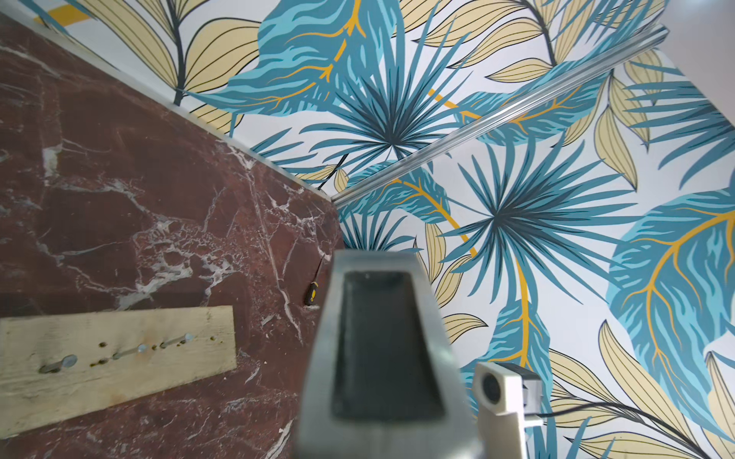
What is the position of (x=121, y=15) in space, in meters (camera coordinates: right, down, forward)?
(-0.334, -0.272, 0.351)

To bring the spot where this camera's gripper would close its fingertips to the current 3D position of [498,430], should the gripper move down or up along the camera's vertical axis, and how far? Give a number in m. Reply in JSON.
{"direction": "down", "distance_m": 0.106}

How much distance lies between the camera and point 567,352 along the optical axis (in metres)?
0.576

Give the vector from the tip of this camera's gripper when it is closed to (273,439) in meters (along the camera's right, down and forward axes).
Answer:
(-0.145, 0.256, 0.303)

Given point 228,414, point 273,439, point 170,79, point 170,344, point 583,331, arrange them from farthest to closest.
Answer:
point 583,331 → point 170,79 → point 273,439 → point 228,414 → point 170,344

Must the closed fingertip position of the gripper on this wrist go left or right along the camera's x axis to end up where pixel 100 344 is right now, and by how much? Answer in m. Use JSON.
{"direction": "left", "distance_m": 0.249}

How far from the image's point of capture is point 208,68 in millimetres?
442

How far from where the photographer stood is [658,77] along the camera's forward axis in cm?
61.0

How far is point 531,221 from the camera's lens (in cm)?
66.3

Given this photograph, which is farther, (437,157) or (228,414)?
(437,157)

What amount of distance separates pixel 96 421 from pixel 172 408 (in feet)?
0.223

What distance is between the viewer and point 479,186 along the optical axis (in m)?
0.740

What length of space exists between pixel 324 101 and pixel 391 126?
0.204 metres

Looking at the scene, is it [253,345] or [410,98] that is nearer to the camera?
[253,345]

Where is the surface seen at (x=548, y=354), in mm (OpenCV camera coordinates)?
(417, 271, 590)

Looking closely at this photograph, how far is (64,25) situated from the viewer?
0.344 metres

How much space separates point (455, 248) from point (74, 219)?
2.405ft

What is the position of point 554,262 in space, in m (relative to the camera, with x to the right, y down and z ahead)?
(0.453, 0.077, 0.620)

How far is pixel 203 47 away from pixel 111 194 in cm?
25.4

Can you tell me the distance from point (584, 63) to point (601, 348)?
656 millimetres

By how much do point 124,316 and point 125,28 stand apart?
0.375 metres

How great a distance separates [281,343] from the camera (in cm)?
47.9

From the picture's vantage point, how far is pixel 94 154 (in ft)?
1.054

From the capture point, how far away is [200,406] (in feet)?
1.077

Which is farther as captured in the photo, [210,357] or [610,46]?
[610,46]

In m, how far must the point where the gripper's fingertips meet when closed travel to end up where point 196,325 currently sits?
0.315

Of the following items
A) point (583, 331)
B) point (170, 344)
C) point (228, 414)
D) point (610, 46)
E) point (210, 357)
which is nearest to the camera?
point (170, 344)
